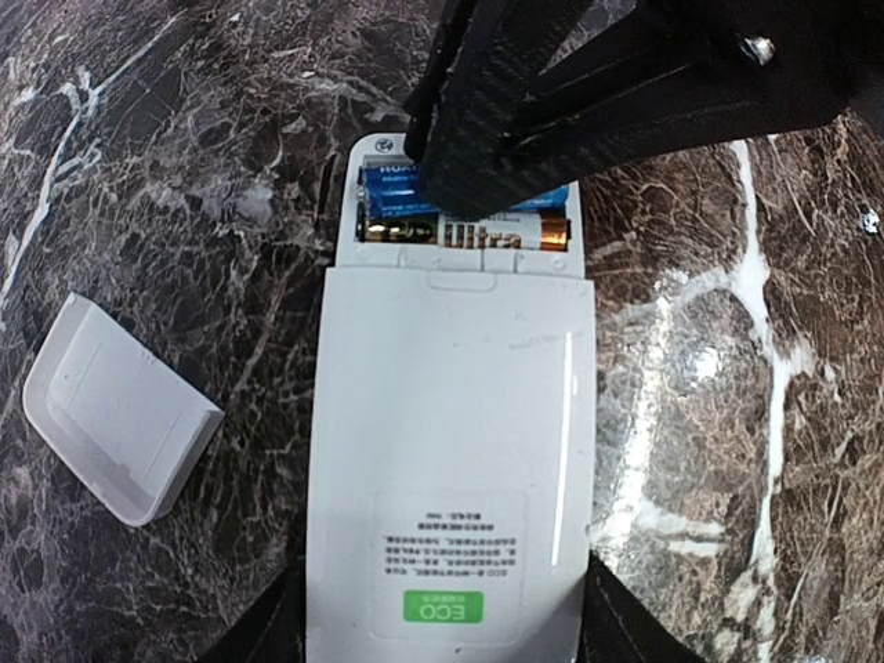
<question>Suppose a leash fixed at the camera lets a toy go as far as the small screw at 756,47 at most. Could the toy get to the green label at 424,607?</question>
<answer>no</answer>
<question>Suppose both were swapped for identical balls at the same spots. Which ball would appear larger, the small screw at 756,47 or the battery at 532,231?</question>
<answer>the small screw</answer>
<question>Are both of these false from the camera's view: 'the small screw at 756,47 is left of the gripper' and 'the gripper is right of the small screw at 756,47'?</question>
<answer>yes</answer>
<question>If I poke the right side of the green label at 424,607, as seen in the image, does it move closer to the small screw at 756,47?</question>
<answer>no</answer>
